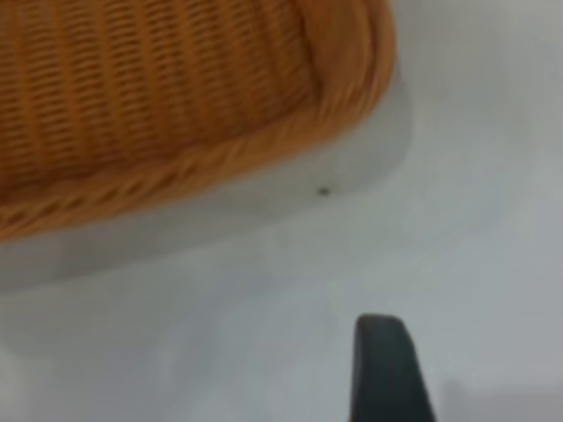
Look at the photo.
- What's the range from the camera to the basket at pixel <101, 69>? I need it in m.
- Around 0.409 m.
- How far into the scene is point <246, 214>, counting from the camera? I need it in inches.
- Around 15.0 in.
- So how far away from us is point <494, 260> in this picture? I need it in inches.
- Around 13.8 in.
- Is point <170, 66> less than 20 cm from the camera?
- No.
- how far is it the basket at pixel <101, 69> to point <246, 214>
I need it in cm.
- Around 11.9 cm.
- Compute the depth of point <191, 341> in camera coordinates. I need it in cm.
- Around 37.0 cm.
